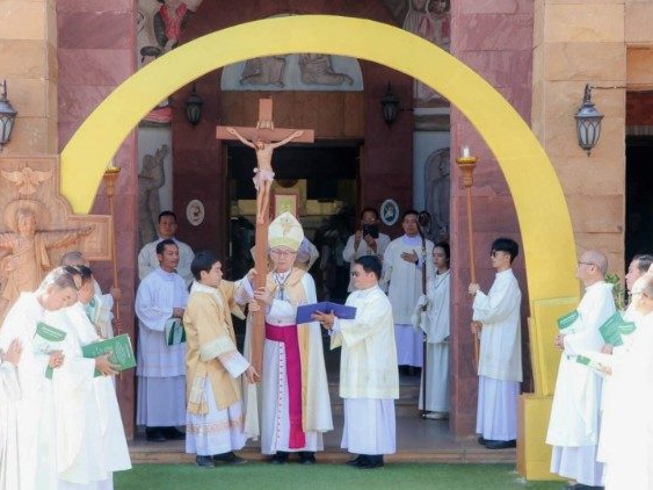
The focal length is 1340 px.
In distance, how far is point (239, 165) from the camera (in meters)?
18.6

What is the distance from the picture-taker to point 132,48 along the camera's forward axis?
11933mm

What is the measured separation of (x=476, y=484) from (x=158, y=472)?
2.57 metres

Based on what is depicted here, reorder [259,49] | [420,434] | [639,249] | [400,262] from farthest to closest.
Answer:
[639,249] → [400,262] → [420,434] → [259,49]

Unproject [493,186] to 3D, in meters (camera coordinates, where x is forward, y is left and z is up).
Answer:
(11.92, -1.49, 0.52)

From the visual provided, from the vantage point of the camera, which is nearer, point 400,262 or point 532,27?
point 532,27

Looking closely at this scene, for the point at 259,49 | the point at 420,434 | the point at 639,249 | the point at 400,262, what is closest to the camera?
the point at 259,49

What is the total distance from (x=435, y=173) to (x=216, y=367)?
6.56 meters

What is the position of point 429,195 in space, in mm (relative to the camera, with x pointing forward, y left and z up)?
(16682, -1286, 614)

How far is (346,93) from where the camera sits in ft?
55.4

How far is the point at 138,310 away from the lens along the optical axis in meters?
11.9

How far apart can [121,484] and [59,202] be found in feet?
7.44

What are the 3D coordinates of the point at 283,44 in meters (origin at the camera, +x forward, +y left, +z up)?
(10.23, 0.33, 1.53)

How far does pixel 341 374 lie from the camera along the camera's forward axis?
11.0m

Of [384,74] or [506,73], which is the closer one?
[506,73]

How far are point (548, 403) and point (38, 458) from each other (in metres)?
3.95

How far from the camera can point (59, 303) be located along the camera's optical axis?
8.35 m

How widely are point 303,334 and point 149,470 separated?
1685mm

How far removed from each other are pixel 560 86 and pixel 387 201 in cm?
551

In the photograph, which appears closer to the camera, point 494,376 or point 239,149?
point 494,376

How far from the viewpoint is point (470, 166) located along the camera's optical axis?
10939mm

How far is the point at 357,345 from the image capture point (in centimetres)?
1096

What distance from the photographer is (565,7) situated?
448 inches
